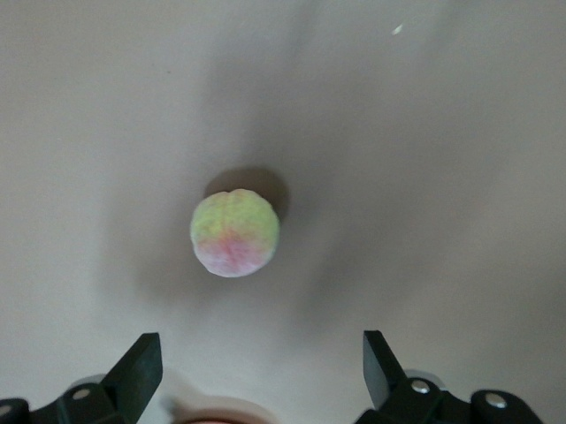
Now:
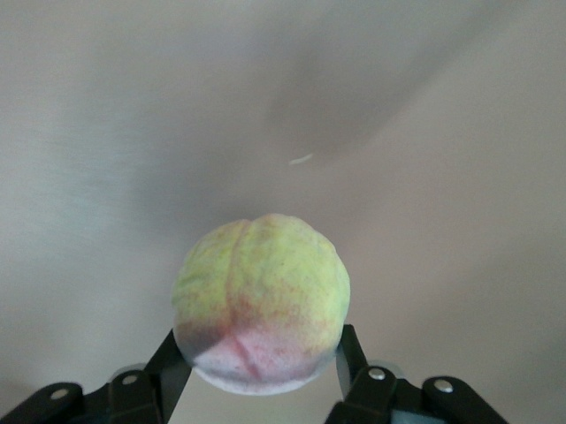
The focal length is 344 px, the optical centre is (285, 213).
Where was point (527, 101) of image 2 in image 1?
out of view
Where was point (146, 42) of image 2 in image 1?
out of view
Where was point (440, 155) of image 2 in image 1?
out of view
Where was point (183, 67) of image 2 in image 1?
out of view
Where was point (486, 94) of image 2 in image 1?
out of view
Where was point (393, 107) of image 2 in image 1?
out of view
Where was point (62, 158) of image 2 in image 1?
[187, 82]
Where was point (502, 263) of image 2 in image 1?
out of view
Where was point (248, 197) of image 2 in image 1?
[363, 82]
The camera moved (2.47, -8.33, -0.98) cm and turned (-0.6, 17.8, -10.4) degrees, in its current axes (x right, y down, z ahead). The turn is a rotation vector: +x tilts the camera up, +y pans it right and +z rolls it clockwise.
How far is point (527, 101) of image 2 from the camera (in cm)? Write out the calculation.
Match in image 1: out of view, so can't triangulate
Estimated depth ≈ 25.5 cm
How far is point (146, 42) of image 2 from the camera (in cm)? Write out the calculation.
Match in image 1: out of view, so can't triangulate
Estimated depth ≈ 20.4 cm
